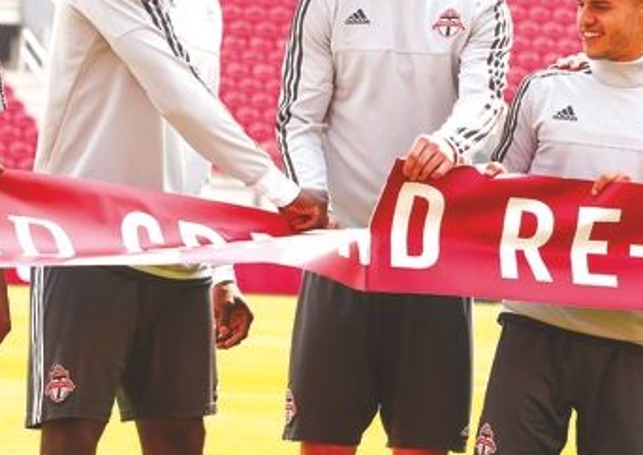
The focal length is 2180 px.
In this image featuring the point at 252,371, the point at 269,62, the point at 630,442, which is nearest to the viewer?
the point at 630,442

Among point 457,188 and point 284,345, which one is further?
point 284,345

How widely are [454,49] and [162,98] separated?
0.86m

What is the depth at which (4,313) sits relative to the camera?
5776 millimetres

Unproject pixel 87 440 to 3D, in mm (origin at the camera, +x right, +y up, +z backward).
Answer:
(-598, -546, -5543)

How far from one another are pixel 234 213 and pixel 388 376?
61 cm

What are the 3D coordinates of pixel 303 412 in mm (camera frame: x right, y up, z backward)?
(-48, -498, -5864)

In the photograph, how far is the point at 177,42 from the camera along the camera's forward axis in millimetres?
5559

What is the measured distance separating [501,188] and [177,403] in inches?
40.2

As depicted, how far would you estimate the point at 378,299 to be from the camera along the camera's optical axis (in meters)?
5.86

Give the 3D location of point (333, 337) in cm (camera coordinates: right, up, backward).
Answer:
(3, -30, -585)

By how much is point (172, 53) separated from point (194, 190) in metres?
0.50

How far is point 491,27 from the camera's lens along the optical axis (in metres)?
5.92

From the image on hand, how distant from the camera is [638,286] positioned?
5.75 metres

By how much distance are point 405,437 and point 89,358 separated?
3.00 feet

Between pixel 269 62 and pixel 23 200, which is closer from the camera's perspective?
pixel 23 200

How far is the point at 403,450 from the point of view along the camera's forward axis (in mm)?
5867

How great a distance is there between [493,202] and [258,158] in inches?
25.5

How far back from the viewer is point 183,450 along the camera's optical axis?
5675 millimetres

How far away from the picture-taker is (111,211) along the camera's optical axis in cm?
560

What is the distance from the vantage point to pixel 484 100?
5.79 m

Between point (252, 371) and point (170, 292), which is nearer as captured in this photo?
point (170, 292)

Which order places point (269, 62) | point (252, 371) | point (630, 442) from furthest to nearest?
point (269, 62) → point (252, 371) → point (630, 442)
